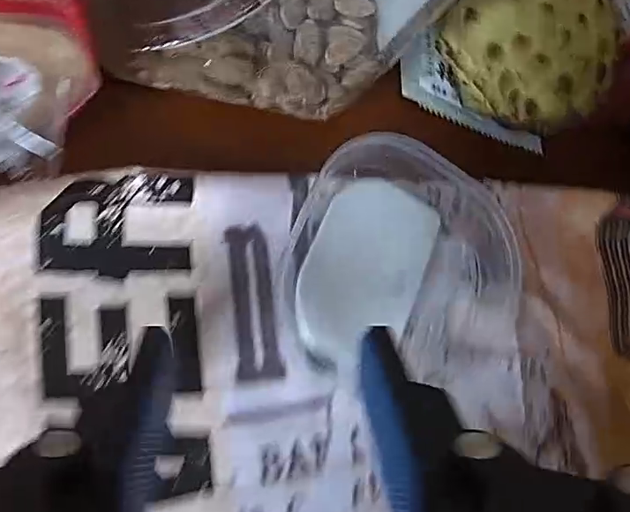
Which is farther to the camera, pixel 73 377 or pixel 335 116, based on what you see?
pixel 335 116

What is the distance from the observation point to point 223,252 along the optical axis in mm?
135

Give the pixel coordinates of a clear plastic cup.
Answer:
(405, 247)

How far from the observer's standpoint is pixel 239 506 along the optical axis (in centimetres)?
12.2

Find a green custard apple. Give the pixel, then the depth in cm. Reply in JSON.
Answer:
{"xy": [533, 35], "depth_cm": 15.8}

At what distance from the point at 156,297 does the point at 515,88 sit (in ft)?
0.434

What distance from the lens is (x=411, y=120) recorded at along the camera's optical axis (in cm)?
18.0

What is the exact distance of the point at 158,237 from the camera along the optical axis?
0.127 m

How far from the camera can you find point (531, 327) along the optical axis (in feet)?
0.582

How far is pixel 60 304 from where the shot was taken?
11.3 centimetres

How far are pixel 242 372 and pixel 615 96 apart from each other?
211 millimetres

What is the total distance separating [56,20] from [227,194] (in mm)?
63

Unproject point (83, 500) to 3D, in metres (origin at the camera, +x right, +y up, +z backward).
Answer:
(-0.033, -0.037, -0.070)

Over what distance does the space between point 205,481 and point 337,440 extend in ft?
0.119

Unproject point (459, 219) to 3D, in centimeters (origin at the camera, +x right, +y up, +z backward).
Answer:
(4.5, 1.1, -16.5)

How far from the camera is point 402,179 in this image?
0.519ft

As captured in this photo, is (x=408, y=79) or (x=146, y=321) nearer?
(x=146, y=321)

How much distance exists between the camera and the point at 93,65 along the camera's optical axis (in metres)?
0.098

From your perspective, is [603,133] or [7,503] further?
[603,133]
